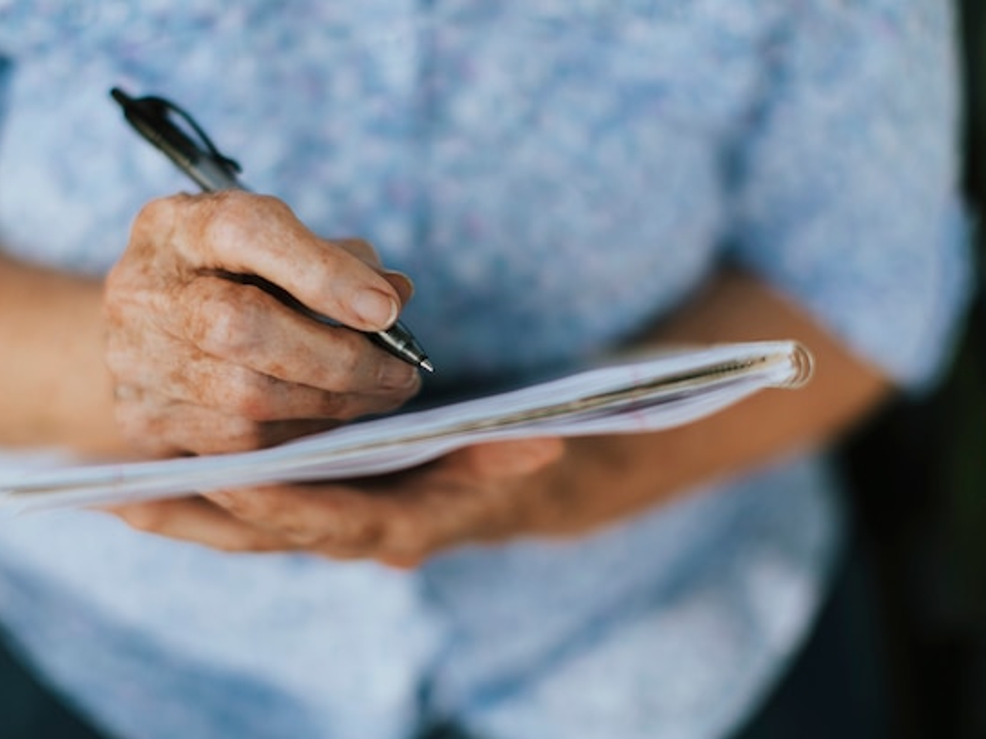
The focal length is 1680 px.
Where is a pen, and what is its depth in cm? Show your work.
Position in the image: (227, 178)
Endpoints: (111, 91), (434, 370)
Size in pixels = sqrt((434 - 111)**2 + (370 - 91)**2) = 427 px
True size ~ 13.9 cm
Distance from the camera = focal length * true size / size in pixels = 1680 * 13.9 / 427 = 54.7 cm
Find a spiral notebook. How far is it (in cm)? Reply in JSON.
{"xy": [446, 428], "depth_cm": 47.9}
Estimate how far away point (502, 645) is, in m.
0.750
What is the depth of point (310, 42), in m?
0.606
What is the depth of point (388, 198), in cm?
63.2
